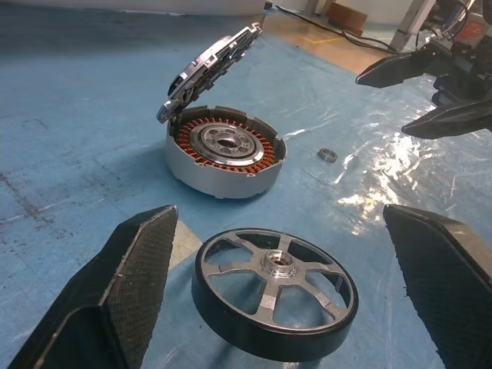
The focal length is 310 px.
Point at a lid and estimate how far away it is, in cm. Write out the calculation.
Position in the image: (212, 63)
Opposite edges: (157, 117), (254, 23)
Size in pixels = √((254 − 157)² + (117 − 23)²) = 135 px
Real size ≈ 8.9 cm
Distance = focal length × real size ÷ size in pixels = 310 × 8.9 ÷ 135 = 20.4 cm
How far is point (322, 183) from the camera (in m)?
0.279
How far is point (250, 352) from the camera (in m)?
0.123
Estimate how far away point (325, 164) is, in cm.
30.9
